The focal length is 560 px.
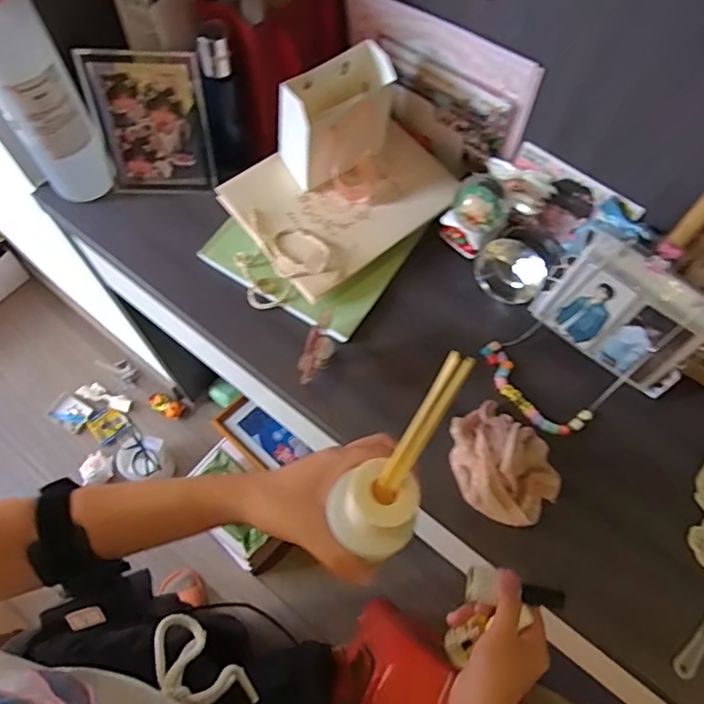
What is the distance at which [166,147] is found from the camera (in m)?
0.657

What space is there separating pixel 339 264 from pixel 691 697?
567 millimetres

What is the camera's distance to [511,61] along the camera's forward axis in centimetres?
57.5

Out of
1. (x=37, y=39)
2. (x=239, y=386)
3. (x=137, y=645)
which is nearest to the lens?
(x=137, y=645)

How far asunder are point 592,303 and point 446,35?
0.322 m

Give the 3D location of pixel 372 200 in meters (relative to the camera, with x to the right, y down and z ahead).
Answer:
(0.025, -0.182, 0.675)

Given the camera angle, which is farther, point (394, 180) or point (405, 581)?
point (405, 581)

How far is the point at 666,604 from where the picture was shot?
1.989 ft

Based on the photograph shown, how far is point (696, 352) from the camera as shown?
553mm

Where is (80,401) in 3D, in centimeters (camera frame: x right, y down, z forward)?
(-65.4, 12.0, 135.0)

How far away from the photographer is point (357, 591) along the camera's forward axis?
4.011ft

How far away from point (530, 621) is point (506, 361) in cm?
26.4

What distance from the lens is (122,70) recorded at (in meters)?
0.590

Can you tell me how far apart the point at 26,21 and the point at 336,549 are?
52.4 centimetres

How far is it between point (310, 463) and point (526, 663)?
23.8 cm

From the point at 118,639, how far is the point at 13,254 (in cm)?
122.7

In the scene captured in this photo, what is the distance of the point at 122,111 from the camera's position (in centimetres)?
62.4

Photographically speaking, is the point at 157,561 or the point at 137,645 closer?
the point at 137,645

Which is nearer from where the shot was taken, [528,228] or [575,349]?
[575,349]

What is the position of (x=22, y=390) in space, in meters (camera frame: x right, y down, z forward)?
(-0.797, 0.094, 1.354)

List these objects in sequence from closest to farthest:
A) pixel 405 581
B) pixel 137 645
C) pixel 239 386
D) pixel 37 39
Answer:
pixel 137 645 → pixel 37 39 → pixel 239 386 → pixel 405 581

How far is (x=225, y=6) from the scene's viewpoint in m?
0.581

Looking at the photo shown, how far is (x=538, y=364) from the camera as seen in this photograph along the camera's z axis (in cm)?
63.1
